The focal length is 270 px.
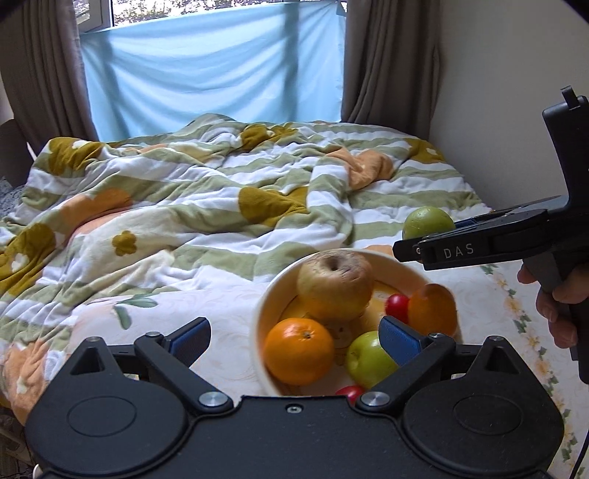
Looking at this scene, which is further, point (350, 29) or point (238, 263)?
point (350, 29)

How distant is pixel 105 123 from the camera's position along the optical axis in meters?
1.06

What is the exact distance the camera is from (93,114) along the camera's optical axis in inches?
37.82

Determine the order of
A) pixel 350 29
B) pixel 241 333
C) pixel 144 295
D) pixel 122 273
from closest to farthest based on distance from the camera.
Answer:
pixel 241 333 < pixel 144 295 < pixel 122 273 < pixel 350 29

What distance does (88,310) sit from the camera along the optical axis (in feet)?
0.88

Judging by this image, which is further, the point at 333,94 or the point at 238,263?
the point at 333,94

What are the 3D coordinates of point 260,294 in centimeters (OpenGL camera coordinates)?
(-3.9, -4.1, -30.3)

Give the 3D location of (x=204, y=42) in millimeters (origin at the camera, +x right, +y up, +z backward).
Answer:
(-419, 994, -931)

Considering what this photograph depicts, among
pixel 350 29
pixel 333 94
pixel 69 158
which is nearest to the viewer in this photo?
pixel 69 158

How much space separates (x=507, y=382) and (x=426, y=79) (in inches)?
54.26

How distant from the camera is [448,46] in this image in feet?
2.59

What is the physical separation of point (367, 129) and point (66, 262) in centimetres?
119.7

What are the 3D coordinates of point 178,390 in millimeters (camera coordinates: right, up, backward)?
(-32, -36, -63)

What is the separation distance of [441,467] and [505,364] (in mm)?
59

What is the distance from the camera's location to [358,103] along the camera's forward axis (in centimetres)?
115.1

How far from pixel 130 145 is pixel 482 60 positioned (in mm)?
1458

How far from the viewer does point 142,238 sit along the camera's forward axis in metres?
0.57

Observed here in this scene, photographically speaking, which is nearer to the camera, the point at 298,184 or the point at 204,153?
the point at 298,184

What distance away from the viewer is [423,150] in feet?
3.09

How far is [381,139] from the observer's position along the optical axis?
981 mm

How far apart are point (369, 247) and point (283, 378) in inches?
16.44

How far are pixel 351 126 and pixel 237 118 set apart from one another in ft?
1.89

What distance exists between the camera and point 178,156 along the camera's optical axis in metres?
0.75
